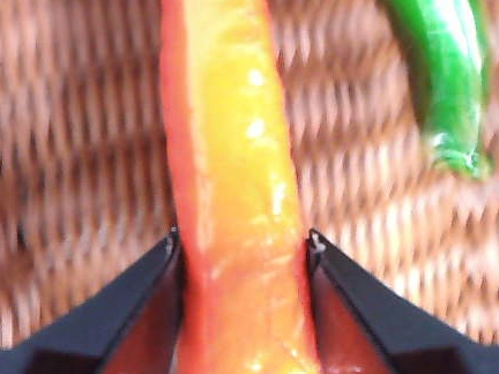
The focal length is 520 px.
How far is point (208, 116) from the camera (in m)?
0.118
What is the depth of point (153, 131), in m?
0.158
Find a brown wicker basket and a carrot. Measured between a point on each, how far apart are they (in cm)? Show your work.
Brown wicker basket: at (20, 187), depth ≈ 15.3 cm
Carrot: at (248, 363), depth ≈ 10.9 cm
Gap across the image ≈ 7.4 cm
Depth gap = 15.3 − 10.9 = 4.4 cm
Total distance = √(gap across the image² + depth gap²) = √(7.4² + 4.4²) = 8.6 cm
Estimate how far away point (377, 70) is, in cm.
16.5
